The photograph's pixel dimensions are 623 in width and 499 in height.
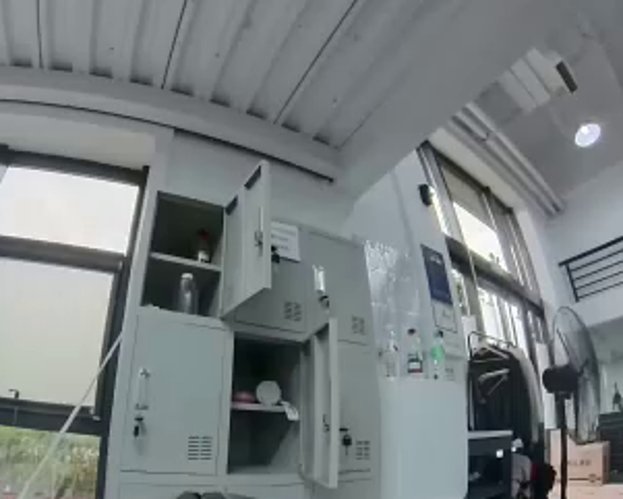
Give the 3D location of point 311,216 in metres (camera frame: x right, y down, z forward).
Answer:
(0.003, -0.205, 2.036)

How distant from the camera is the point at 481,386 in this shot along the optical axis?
222.4cm

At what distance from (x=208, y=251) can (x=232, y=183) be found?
2.501 feet

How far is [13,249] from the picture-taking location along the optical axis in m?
1.107

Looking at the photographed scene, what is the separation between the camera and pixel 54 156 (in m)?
1.535

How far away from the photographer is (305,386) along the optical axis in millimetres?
923

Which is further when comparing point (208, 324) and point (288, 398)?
point (288, 398)

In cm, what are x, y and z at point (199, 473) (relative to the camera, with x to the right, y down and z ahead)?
(-25.5, 56.1, 61.9)

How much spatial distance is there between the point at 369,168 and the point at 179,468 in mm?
2046

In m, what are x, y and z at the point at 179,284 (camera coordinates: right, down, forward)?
(-0.434, 0.104, 0.977)

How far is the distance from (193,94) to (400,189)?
6.040ft

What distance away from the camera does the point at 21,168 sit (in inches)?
56.08

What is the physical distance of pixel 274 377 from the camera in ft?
3.590

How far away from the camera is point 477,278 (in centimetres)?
379.0

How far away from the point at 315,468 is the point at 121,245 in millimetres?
1510

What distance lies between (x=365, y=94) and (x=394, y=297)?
127.0 centimetres

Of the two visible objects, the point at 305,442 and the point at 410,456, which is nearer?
the point at 305,442

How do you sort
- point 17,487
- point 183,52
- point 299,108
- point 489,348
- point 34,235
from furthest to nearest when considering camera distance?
point 489,348 → point 299,108 → point 183,52 → point 34,235 → point 17,487

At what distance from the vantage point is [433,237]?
285.9 centimetres

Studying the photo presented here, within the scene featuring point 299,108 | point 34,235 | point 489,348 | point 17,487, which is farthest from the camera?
point 489,348

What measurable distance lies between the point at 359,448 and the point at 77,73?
7.584 feet

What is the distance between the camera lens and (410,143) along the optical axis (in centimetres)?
202.3

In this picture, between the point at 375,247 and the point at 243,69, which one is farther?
the point at 243,69
